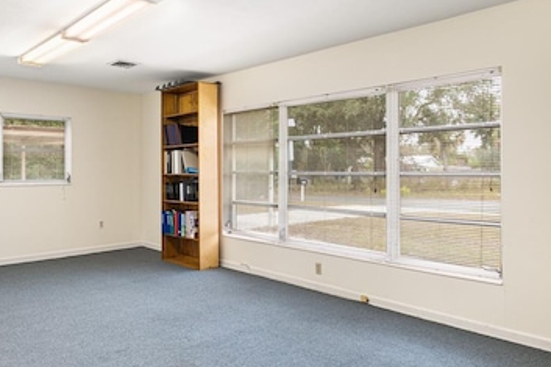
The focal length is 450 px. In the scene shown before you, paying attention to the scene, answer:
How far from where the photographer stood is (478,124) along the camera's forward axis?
371cm

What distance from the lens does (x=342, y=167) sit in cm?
469

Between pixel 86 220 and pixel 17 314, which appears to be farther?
pixel 86 220

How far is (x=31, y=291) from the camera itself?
15.0 feet

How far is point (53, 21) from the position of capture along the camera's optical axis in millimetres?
3506

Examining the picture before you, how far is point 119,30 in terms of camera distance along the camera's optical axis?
12.5ft

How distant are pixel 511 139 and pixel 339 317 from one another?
1979 millimetres

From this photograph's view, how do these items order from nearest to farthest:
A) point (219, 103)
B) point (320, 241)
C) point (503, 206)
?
point (503, 206)
point (320, 241)
point (219, 103)

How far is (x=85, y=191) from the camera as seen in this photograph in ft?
21.8

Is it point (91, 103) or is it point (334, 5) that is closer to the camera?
point (334, 5)

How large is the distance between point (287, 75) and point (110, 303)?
3.06 m

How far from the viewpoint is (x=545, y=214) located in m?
3.34

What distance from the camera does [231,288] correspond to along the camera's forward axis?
4.84 meters

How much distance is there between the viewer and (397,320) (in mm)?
3900

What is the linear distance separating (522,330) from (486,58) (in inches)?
80.6

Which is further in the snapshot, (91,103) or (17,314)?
(91,103)

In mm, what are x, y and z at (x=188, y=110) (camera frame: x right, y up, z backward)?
(-1251, 1044, -6161)

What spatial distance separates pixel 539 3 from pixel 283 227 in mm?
3205

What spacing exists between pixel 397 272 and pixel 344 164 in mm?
1191

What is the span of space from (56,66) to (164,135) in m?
1.67

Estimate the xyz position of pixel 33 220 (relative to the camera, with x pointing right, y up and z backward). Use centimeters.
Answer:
(-344, -52, -610)

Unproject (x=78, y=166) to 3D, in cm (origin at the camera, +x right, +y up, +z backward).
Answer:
(-301, 27, -657)

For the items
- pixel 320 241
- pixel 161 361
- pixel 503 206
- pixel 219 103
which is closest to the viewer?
pixel 161 361
